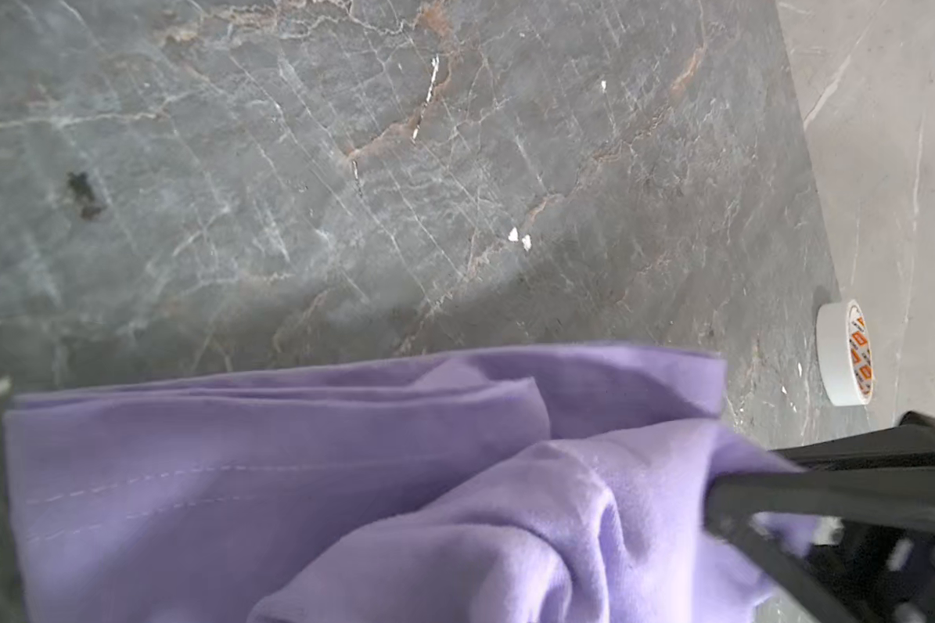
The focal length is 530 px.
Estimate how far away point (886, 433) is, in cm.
16.2
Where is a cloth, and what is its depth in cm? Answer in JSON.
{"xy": [270, 531], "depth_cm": 11.9}
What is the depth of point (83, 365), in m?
0.10
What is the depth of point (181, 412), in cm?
11.0
